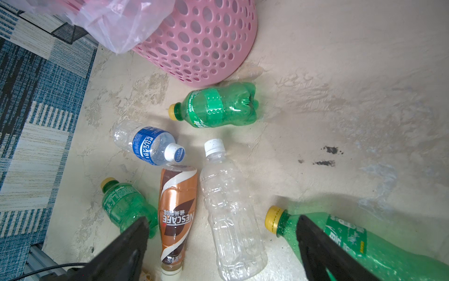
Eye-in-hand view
Is the green bottle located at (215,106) more than 1.1 centimetres off-axis relative to the gripper? Reply YES or NO.
Answer:
YES
Along the image's horizontal axis, which side of the pink perforated bin located at (200,44) do the jaws fall on?
Answer:
Right
To be placed on the green bottle, does the pink perforated bin located at (200,44) have to go down or up in the frame?
Answer:
Down
